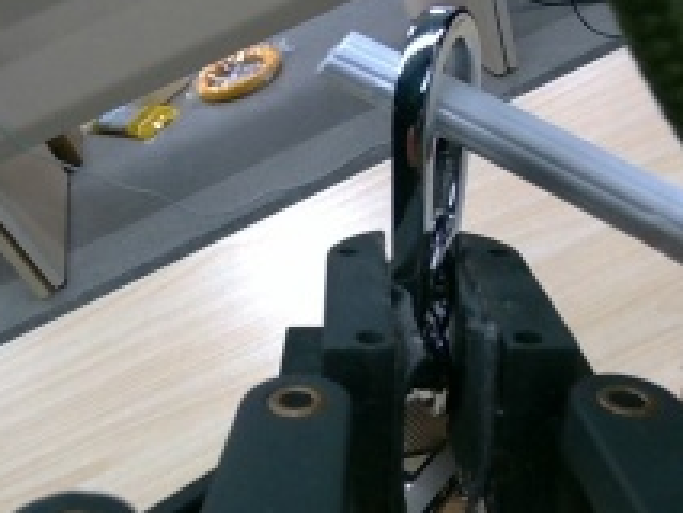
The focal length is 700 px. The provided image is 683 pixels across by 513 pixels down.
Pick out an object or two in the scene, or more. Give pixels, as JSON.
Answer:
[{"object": "peg", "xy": [549, 152]}]

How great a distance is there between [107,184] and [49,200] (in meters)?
0.195

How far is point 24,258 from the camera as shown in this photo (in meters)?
1.508

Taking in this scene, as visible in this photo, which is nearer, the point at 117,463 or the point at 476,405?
the point at 476,405

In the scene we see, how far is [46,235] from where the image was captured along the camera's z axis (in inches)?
64.05

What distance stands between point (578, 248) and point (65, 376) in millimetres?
235

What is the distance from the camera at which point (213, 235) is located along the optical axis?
156.0 cm

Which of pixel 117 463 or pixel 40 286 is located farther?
pixel 40 286

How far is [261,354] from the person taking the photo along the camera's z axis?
11.48 inches

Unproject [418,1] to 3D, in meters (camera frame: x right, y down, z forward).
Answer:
(0.216, -0.714, 1.924)

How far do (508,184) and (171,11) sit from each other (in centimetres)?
120.7

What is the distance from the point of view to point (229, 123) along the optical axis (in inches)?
77.46

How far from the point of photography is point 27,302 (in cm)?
157.5

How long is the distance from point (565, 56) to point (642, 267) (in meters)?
1.415

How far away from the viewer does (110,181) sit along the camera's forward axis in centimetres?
191.8

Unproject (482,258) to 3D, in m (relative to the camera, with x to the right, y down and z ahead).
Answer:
(0.020, 0.000, 0.100)

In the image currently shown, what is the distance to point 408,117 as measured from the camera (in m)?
0.086

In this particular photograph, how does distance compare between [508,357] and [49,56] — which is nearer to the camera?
[508,357]
